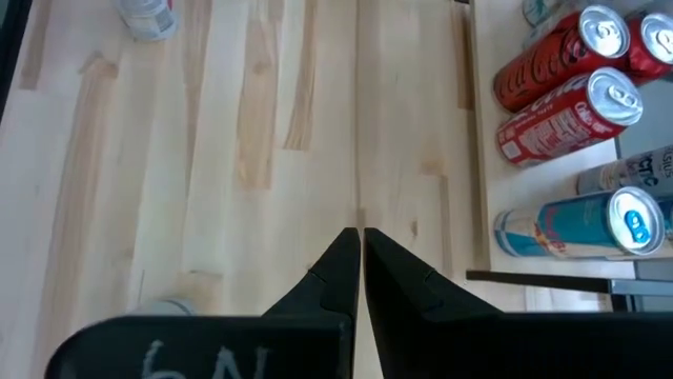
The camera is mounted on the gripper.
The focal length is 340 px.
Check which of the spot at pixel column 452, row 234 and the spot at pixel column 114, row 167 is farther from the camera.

The spot at pixel column 452, row 234.

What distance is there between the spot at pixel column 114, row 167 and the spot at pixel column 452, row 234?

39.2 centimeters.

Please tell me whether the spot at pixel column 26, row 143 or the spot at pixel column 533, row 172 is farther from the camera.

The spot at pixel column 533, row 172.

